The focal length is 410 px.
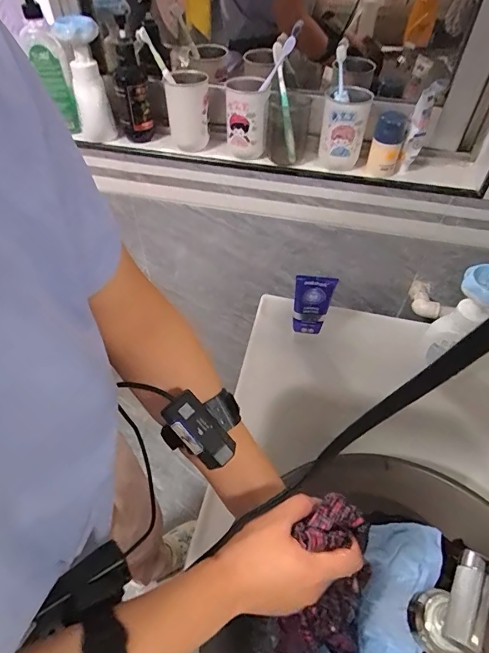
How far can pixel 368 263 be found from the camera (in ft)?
2.80

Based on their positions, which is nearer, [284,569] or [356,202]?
[284,569]

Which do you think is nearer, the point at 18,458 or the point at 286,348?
the point at 18,458

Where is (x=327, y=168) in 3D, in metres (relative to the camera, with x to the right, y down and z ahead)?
(0.150, -0.286, 0.740)

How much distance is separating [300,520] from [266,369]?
0.38 metres

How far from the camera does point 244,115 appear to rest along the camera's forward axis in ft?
2.23

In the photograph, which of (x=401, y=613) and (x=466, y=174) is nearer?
(x=401, y=613)

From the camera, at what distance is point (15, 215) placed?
227 mm

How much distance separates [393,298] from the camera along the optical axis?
0.89 meters

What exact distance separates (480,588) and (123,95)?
2.777 ft

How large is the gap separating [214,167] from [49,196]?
55.7 centimetres

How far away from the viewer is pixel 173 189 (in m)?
0.81

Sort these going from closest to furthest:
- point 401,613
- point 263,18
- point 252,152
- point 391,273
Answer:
point 401,613
point 252,152
point 391,273
point 263,18

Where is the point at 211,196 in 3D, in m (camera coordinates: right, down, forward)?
(-0.064, -0.257, 0.809)

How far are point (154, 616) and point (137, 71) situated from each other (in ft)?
2.56

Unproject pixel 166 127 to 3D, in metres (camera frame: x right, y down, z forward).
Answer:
(-0.149, -0.380, 0.780)

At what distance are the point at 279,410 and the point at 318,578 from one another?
15.23 inches

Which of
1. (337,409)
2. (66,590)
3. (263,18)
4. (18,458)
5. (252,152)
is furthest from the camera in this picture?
(263,18)

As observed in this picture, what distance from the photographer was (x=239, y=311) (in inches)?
41.02

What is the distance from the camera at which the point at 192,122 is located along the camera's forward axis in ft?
2.42

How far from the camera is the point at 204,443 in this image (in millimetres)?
351

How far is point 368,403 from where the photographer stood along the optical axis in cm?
64.1

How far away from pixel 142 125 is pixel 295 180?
0.30 metres
